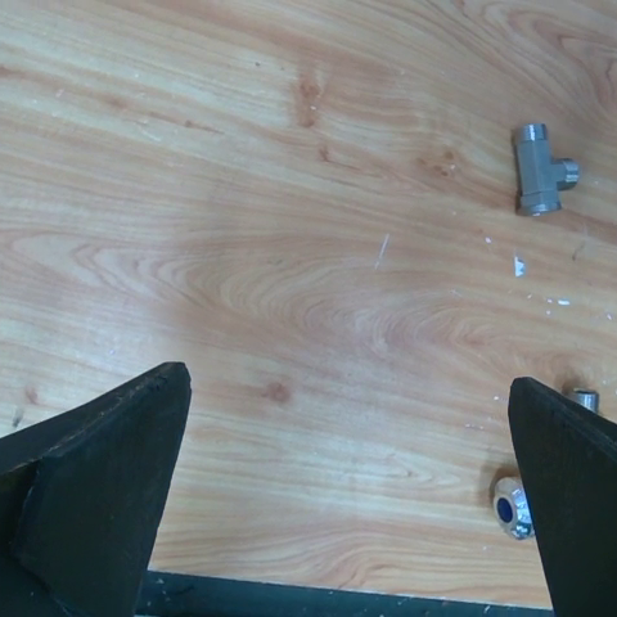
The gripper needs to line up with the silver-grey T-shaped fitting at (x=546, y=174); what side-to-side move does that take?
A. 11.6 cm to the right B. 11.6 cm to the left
A. 11.6 cm to the right
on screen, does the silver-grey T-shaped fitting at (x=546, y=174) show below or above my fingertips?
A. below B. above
B. above
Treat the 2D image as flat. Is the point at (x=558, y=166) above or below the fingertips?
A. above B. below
A. above
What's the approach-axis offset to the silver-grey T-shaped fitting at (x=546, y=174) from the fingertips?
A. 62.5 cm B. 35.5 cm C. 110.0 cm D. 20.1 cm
D. 20.1 cm
